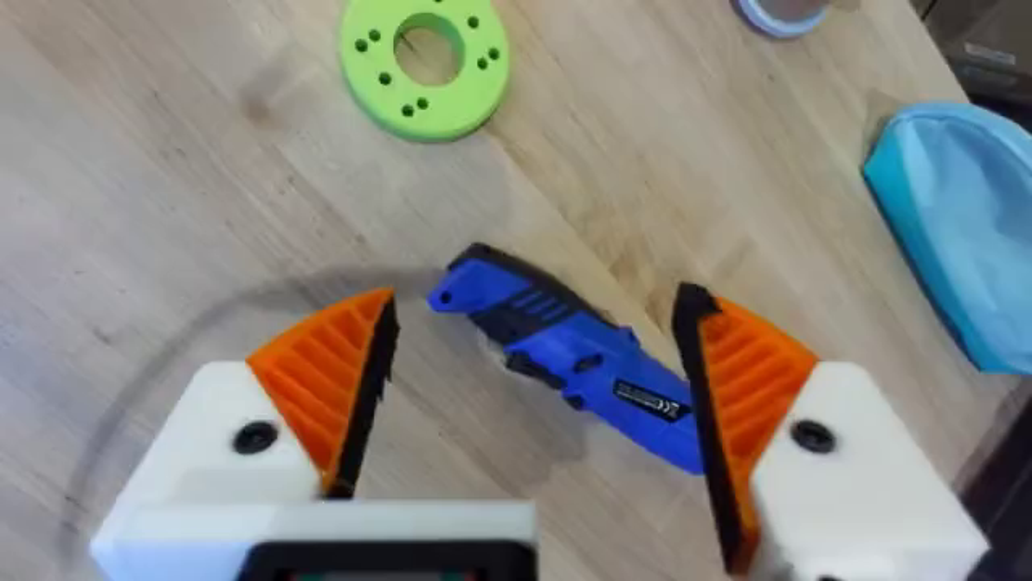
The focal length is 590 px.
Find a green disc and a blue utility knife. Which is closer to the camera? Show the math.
Green disc: at (423, 66), depth ≈ 32.1 cm
Blue utility knife: at (568, 359), depth ≈ 28.6 cm
Comparison: 28.6 < 32.1
Answer: blue utility knife
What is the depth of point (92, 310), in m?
0.276
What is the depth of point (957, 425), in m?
0.460
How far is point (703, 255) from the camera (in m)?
0.383
